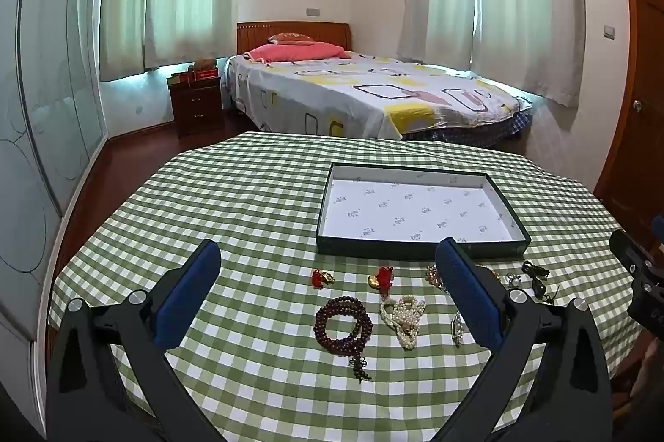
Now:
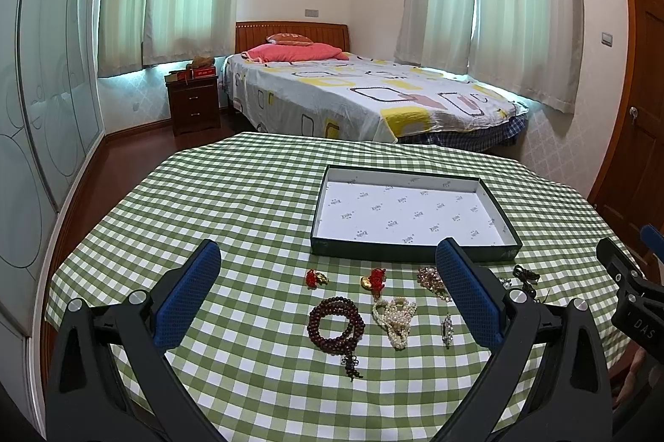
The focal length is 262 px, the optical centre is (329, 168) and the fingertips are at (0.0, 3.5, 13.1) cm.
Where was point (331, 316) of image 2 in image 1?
[338, 316]
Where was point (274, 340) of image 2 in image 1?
[280, 342]
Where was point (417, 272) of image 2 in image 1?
[425, 269]
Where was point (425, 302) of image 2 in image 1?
[434, 300]
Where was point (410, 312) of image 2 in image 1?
[419, 311]
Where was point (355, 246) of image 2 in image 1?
[362, 244]
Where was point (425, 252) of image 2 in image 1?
[432, 249]
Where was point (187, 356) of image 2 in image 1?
[191, 358]
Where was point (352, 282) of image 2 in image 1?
[360, 281]
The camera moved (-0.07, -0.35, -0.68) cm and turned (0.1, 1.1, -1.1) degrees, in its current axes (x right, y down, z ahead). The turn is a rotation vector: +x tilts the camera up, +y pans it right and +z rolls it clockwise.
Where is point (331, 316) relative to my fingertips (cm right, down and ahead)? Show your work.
Same point in image 1: (338, 316)
Lens distortion: too large to triangulate
Estimated depth: about 26.5 cm
Right of the camera: about 0.3 cm
Down from the camera: about 16.9 cm
Offset = (right, down, depth) - fingertips = (0.3, 16.9, 26.5) - (0.0, 3.5, 13.1) = (0.3, 13.4, 13.4) cm
Between the fingers? no
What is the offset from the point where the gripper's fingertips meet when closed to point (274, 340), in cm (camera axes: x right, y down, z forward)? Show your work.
Same point in image 1: (280, 342)
Lens distortion: too large to triangulate
Estimated depth: about 23.0 cm
Right of the camera: about -5.8 cm
Down from the camera: about 18.3 cm
Offset = (right, down, depth) - fingertips = (-5.8, 18.3, 23.0) - (0.0, 3.5, 13.1) = (-5.8, 14.8, 9.9) cm
Between the fingers? no
